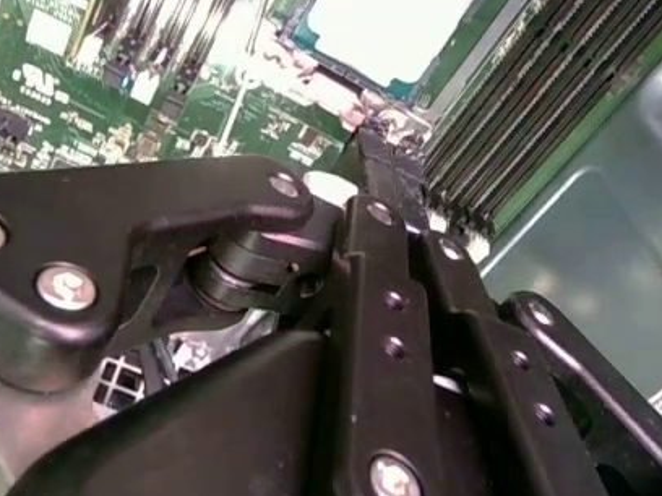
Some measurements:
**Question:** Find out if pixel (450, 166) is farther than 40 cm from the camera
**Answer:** no

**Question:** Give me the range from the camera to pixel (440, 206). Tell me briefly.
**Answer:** 24.4 cm, roughly.

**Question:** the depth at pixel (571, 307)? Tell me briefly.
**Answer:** Somewhere near 21.2 cm.

